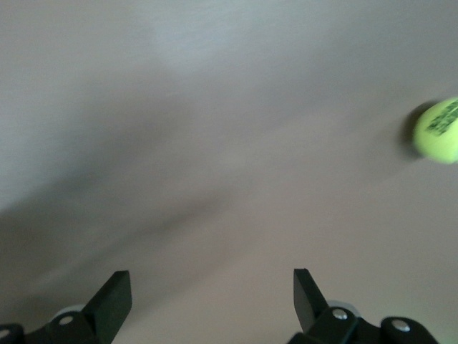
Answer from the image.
L/R of the ball at pixel (436, 127) w.r.t. gripper	right
remaining stroke from the gripper tips to the ball at pixel (436, 127)	13.2 cm
Own-frame vertical gripper shift toward the ball at pixel (436, 127)	up
